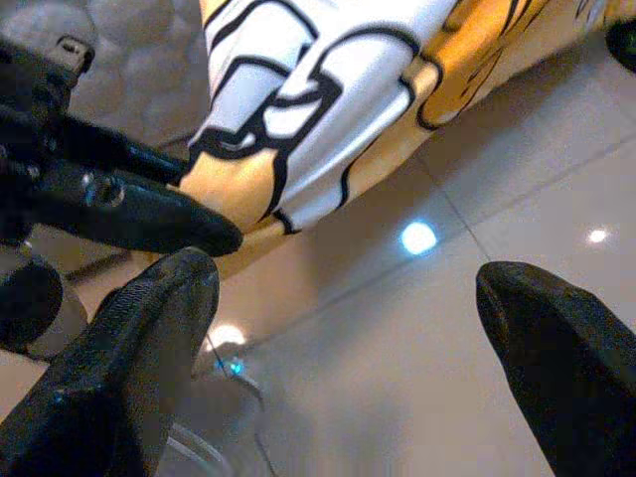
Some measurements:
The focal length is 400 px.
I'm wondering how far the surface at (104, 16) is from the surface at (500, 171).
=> Around 76.7 centimetres.
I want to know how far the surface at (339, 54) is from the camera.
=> About 16.2 centimetres.
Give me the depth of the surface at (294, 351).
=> The surface at (294, 351) sits about 69.2 centimetres away.
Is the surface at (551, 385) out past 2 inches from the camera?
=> yes
